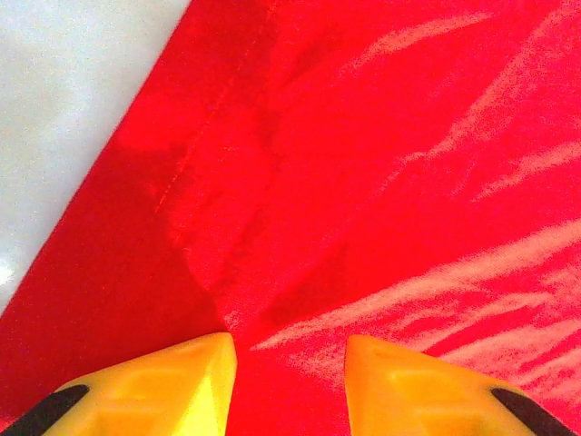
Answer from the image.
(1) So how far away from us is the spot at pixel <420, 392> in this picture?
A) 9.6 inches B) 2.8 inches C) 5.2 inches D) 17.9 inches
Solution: B
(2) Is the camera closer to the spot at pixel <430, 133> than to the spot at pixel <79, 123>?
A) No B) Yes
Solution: A
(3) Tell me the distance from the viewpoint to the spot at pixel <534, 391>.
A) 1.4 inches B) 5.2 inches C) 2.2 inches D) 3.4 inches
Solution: B
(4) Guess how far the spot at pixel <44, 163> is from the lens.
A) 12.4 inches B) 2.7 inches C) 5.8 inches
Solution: B
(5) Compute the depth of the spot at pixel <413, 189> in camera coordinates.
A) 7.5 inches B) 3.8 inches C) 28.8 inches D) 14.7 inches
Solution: B
